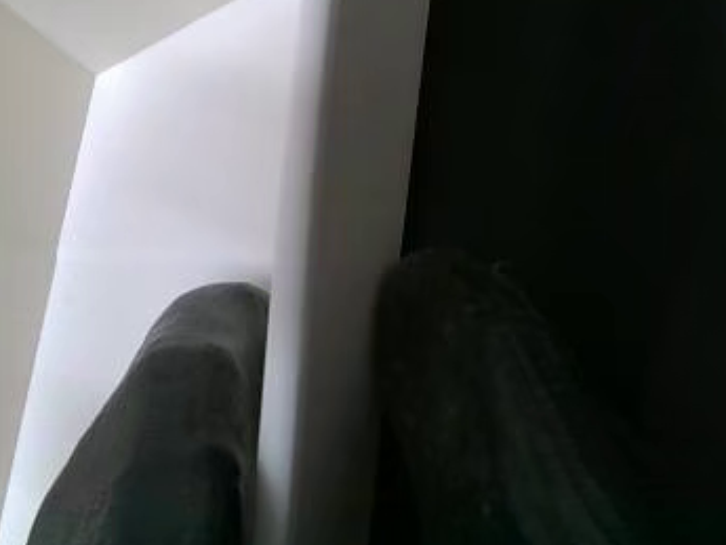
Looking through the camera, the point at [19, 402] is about 4.9 in away.
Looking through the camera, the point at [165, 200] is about 5.1 in away.
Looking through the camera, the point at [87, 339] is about 4.9 in away.
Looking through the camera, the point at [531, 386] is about 2.7 in away.
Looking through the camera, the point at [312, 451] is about 2.9 in away.
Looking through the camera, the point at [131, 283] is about 4.9 in away.
